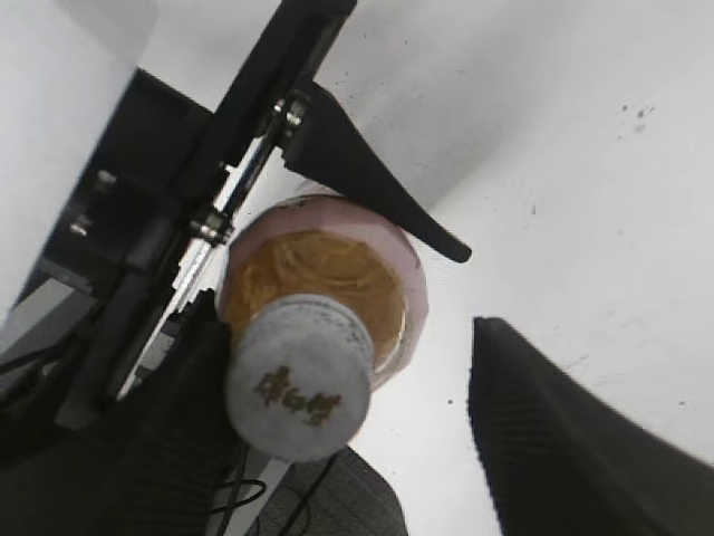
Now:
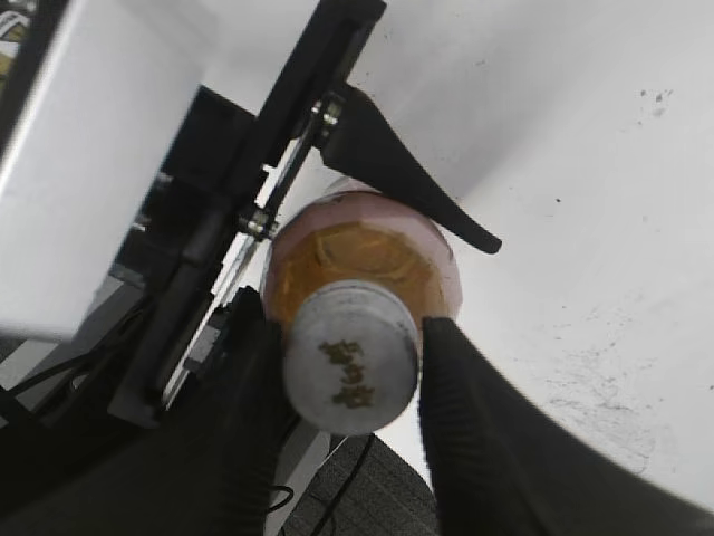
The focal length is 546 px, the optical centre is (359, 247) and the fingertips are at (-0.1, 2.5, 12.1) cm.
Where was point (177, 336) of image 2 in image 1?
[128, 344]
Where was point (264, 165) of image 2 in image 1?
[225, 165]
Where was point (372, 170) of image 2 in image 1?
[335, 174]
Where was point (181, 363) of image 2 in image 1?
[133, 371]
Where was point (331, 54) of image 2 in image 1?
[299, 49]
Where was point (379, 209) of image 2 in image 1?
[343, 216]
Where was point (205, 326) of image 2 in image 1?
[159, 333]
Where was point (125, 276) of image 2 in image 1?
[70, 280]
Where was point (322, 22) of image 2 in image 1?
[288, 16]
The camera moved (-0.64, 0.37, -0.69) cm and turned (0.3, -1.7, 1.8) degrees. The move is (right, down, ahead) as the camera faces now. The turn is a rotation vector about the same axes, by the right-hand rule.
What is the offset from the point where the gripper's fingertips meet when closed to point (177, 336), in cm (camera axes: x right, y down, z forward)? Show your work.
In image 1: (128, 344)
Lens distortion: small
With the camera's turn undone = (128, 344) rotated by (-0.3, 1.7, -1.8) degrees = (150, 353)
Disparity in x = 150 − 177 = -27 px
Pixels from centre = 150 − 359 = -209 px
Depth = (focal length × move right − pixels from centre × move ahead) / disparity = (546 × (-0.64) − (-209) × (-0.69)) / (-27) = (-349.44 − 144.21) / (-27) = -493.65 / (-27) = 18.3 cm
Right of the camera = (x − centre x) × depth / focal length = (177 − 359) × 18.3 / 546 = -6.1 cm
Down from the camera = (y − centre y) × depth / focal length = (336 − 247) × 18.3 / 546 = 3.0 cm
Offset = (right, down, depth) − fingertips = (-6.1, 3.0, 18.3) − (-0.1, 2.5, 12.1) = (-6.0, 0.5, 6.2) cm
Between the fingers? no
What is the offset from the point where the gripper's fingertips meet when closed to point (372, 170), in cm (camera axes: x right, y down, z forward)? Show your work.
In image 1: (335, 174)
Lens distortion: small
With the camera's turn undone = (335, 174) rotated by (-0.3, 1.7, -1.8) degrees = (349, 178)
Disparity in x = 349 − 372 = -23 px
Pixels from centre = 349 − 359 = -10 px
Depth = (focal length × move right − pixels from centre × move ahead) / disparity = (546 × (-0.64) − (-10) × (-0.69)) / (-23) = (-349.44 − 6.9) / (-23) = -356.34 / (-23) = 15.5 cm
Right of the camera = (x − centre x) × depth / focal length = (372 − 359) × 15.5 / 546 = 0.4 cm
Down from the camera = (y − centre y) × depth / focal length = (170 − 247) × 15.5 / 546 = -2.2 cm
Offset = (right, down, depth) − fingertips = (0.4, -2.2, 15.5) − (-0.1, 2.5, 12.1) = (0.5, -4.7, 3.4) cm
Between the fingers? no
